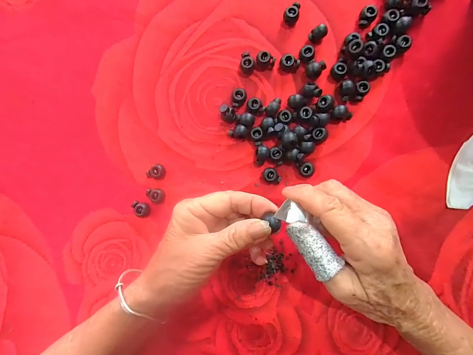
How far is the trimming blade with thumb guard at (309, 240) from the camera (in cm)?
17.9
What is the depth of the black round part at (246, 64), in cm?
24.2
